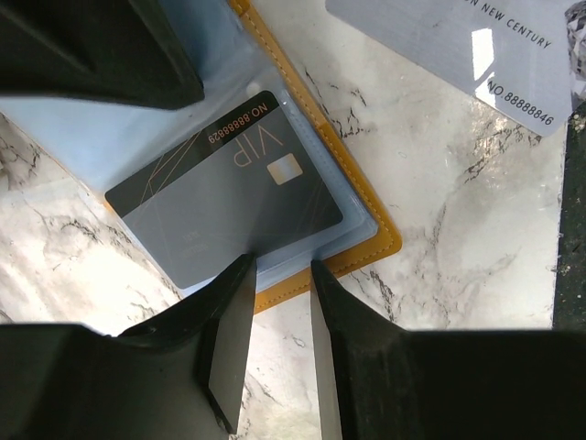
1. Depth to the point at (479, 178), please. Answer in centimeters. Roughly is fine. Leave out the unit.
13
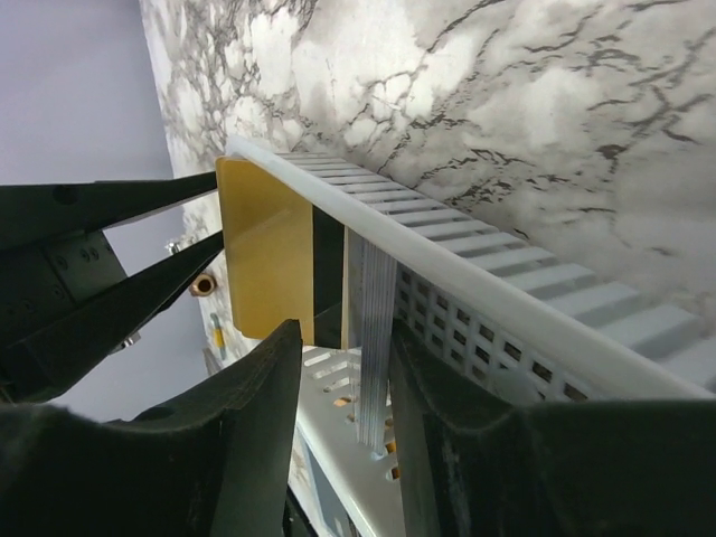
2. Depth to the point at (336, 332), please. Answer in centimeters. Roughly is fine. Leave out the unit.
20
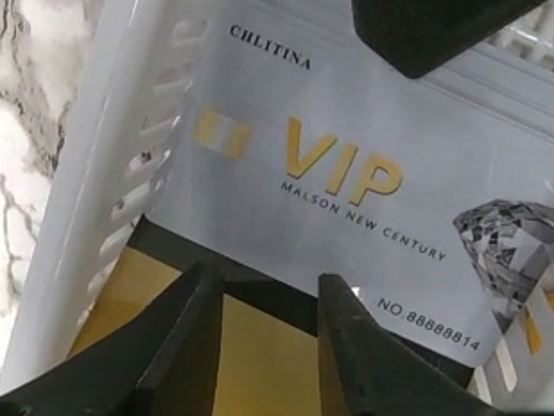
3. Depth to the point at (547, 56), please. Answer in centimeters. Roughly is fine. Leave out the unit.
14
